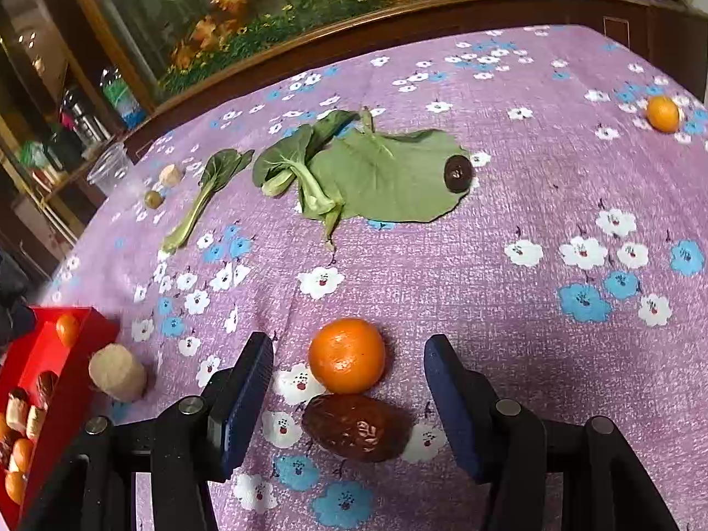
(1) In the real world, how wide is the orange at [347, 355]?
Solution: 3.3 cm.
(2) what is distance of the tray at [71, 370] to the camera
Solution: 18.9 cm.
